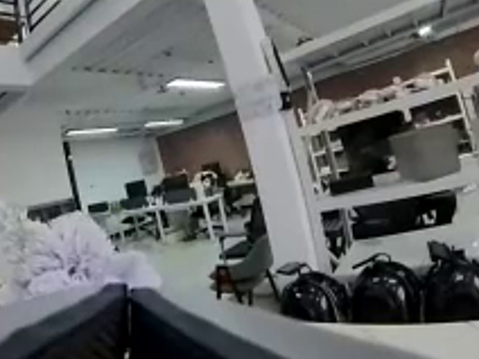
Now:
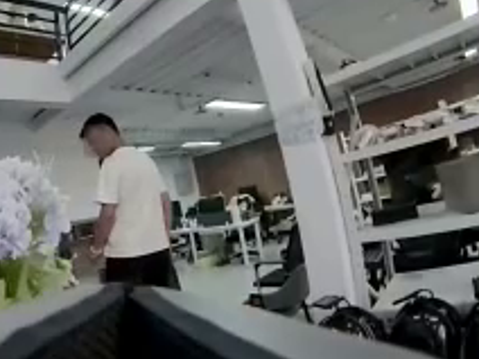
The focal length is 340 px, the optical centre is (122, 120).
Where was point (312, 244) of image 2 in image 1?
[274, 216]
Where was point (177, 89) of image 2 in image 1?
[139, 69]
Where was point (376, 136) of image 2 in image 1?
[331, 110]
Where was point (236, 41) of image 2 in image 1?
[196, 21]
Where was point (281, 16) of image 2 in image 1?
out of view
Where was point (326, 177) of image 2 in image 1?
[285, 150]
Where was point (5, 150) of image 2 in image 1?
out of view
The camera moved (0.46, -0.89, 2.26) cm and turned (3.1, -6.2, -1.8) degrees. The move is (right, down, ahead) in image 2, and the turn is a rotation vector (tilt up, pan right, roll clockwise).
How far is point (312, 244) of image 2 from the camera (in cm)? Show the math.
Same point in image 1: (274, 216)
Lens distortion: too large to triangulate
Depth by eye ≈ 160.8 cm
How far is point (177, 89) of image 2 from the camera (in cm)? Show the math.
Same point in image 1: (139, 69)
Lens distortion: small
With the camera's turn undone = (139, 69) rotated by (-3.1, 6.2, 1.8) degrees = (177, 88)
Disparity in y = 88 - 89 = -1 px, too small to triangulate
Depth by eye ≈ 442.5 cm
